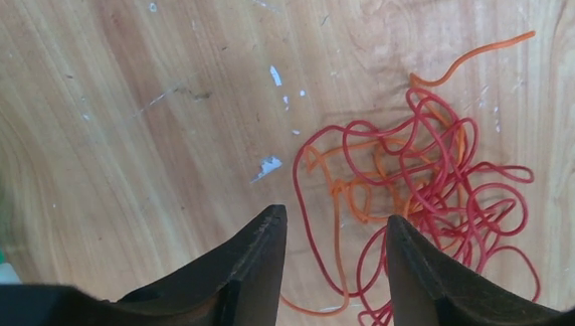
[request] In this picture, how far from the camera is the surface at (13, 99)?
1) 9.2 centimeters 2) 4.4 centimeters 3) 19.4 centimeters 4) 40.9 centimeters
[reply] 3
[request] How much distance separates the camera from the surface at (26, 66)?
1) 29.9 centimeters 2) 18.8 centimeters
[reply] 2
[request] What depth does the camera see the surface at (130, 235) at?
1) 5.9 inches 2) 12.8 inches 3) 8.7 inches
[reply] 3
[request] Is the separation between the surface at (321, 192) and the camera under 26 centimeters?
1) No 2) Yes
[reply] 2
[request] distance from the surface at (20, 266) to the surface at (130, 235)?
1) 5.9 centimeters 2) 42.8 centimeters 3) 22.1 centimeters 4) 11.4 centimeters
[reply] 1
